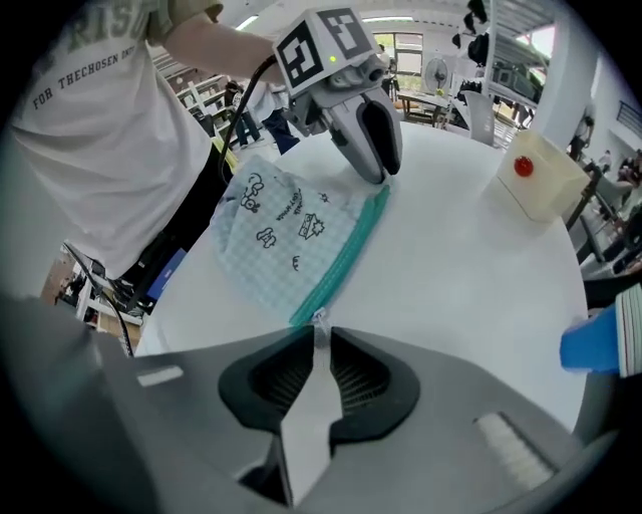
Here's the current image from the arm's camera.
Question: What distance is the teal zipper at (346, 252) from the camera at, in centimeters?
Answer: The teal zipper at (346, 252) sits about 12 centimeters away.

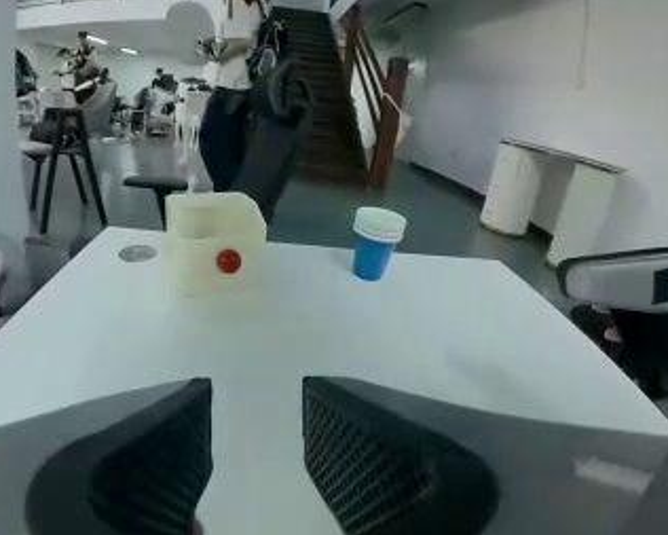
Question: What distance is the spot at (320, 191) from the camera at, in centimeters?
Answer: The spot at (320, 191) sits about 279 centimeters away.

